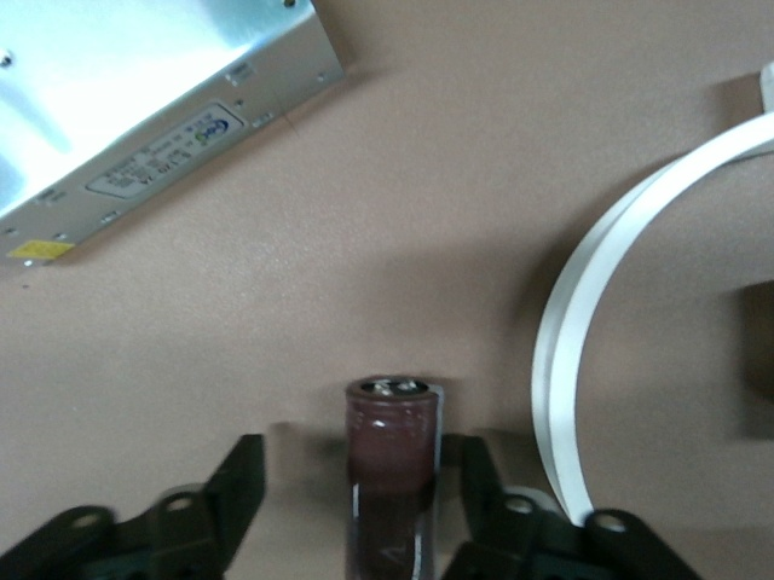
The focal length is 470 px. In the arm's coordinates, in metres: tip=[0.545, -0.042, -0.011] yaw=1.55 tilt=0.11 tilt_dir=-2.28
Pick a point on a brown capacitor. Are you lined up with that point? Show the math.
Brown capacitor: at (390, 465)
Spot straight below the gripper: (361, 472)
Error right in the picture ≈ 0.014 m
Error up in the picture ≈ 0.016 m
Picture right, in the arm's axes = (cos(yaw), sin(yaw)) = (cos(1.55), sin(1.55)) = (0.021, 1.000)
Picture up, in the arm's axes = (-sin(yaw), cos(yaw)) = (-1.000, 0.021)
Move = error right × picture right + error up × picture up = 0.014 × (0.021, 1.000) + 0.016 × (-1.000, 0.021) = (-0.016, 0.014) m
Goal = tip + move = (0.545, -0.042) + (-0.016, 0.014) = (0.529, -0.028) m
Length of the move = √((-0.016)² + 0.014²) = 0.021 m
Lined up (within 0.02 m)? 0.021 ≥ 0.02, so no
